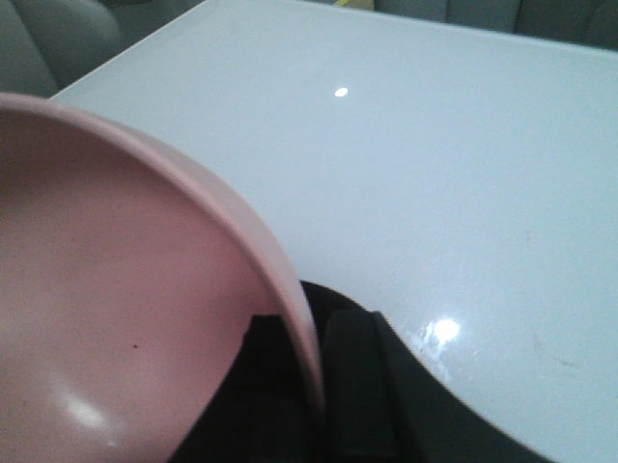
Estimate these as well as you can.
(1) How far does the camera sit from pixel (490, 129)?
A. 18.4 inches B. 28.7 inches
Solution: A
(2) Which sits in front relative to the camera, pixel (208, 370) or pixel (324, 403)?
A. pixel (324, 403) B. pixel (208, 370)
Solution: A
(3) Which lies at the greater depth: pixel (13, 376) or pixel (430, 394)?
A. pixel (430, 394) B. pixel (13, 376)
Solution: B
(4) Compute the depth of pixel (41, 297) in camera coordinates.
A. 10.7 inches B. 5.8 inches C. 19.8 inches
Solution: B
